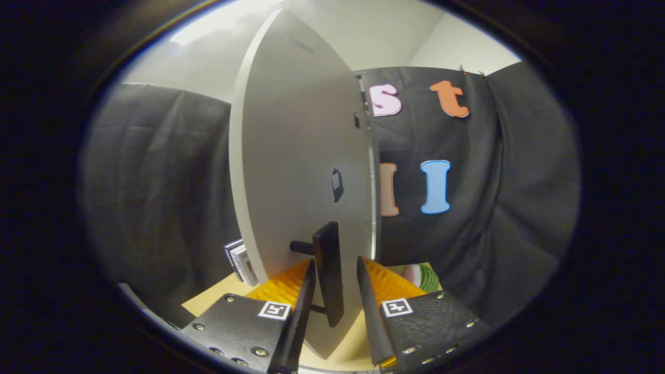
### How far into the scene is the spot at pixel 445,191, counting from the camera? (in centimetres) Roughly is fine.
approx. 71 centimetres

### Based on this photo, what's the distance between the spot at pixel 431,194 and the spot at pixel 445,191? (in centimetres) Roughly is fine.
approx. 7 centimetres

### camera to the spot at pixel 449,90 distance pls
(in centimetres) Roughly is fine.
approx. 55 centimetres

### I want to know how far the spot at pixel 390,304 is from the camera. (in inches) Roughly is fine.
approx. 3 inches

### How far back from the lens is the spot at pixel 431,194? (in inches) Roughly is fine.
approx. 29 inches

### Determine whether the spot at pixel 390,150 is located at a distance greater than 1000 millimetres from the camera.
nope

